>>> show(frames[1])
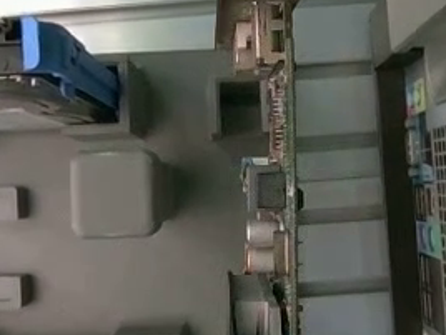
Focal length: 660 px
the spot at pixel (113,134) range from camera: 331mm
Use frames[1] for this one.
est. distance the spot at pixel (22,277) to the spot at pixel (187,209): 96mm
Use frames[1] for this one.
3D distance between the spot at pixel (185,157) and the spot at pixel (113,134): 46mm
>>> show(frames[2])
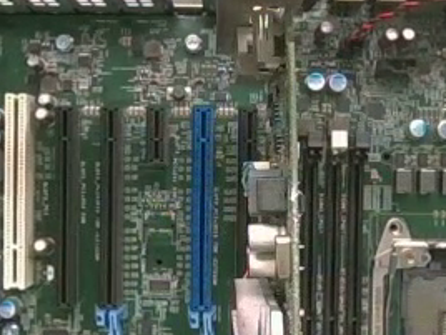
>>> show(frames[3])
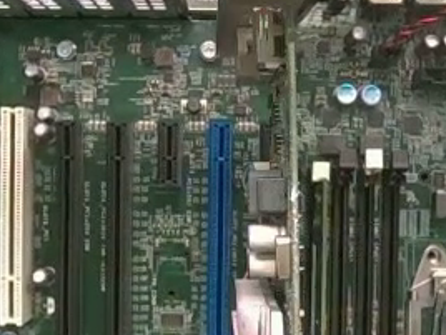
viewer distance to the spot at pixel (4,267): 255mm
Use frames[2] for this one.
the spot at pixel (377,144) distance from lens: 294mm
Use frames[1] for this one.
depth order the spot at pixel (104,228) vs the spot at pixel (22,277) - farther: the spot at pixel (22,277)
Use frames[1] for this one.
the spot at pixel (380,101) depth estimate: 345mm
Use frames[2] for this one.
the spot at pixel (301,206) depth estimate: 291mm
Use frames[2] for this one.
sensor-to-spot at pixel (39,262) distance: 293mm
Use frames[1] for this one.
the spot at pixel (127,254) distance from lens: 359mm
